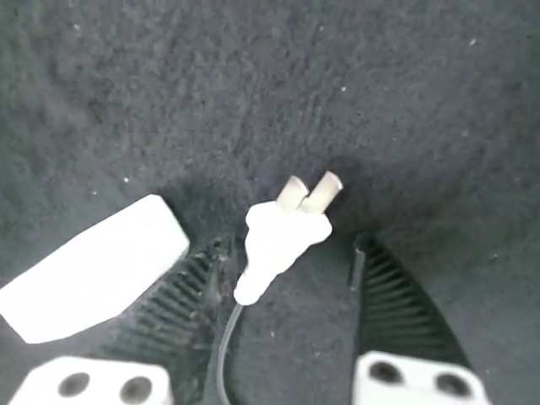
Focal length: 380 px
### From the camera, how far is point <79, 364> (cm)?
7.7 cm.

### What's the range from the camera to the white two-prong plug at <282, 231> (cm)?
11.1 cm.

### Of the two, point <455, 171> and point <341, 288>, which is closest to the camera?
Point <455, 171>.

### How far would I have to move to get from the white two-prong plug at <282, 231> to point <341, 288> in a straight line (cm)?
3.4 cm.

